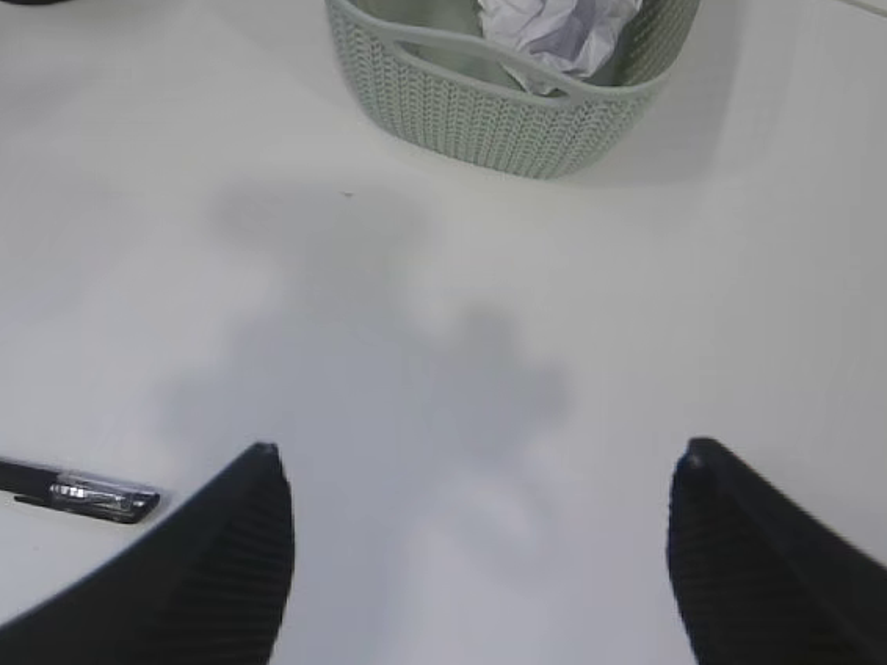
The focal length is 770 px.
Along the approach vector, what's the offset from the TCP to the basket at 514,129 in millimeters?

225 millimetres

left or right to line up w/ the basket at 514,129?

right

